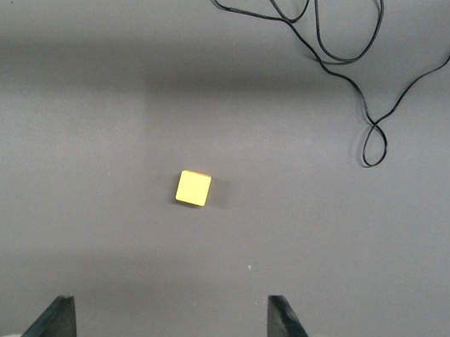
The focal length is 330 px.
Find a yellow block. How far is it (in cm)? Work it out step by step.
Location: (194, 183)
Endpoints: (189, 203), (197, 173)
Apparent size = √((197 - 189)² + (203 - 173)²) = 31 px
Actual size ≈ 5.5 cm
Depth = focal length × actual size / apparent size = 330 × 5.5 / 31 = 58.5 cm
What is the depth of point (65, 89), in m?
0.602
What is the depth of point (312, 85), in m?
0.573
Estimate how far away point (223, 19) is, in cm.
57.5
